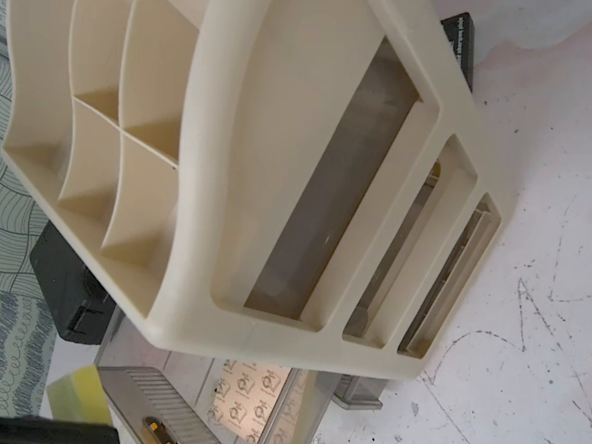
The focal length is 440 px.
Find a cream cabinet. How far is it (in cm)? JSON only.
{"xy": [269, 99], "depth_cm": 14.4}
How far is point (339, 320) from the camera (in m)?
0.218
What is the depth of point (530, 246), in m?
0.327
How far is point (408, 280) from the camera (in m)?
0.274
